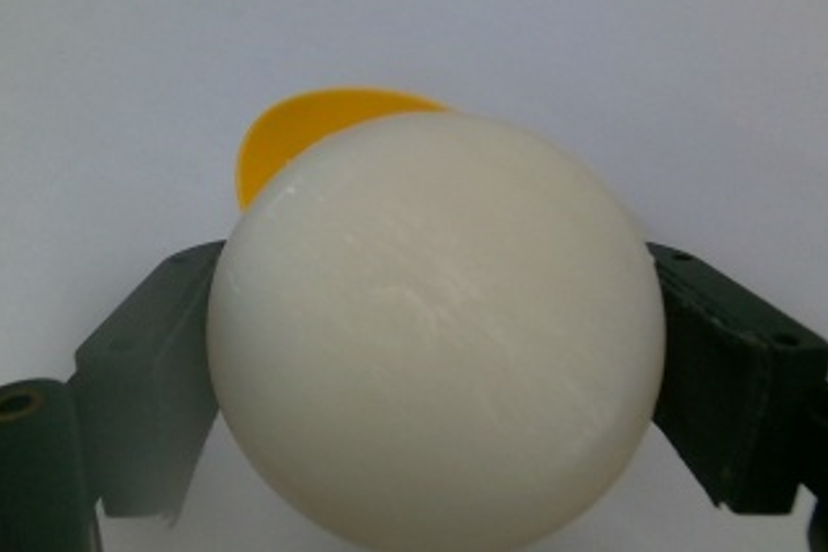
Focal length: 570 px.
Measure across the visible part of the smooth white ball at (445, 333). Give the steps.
Physical size ~ 6.2 cm
Endpoints: (209, 333), (662, 333)
Apparent size = 662 - 209 = 453 px
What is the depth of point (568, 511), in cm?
6.8
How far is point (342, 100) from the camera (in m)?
0.179
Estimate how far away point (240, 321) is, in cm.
7.5
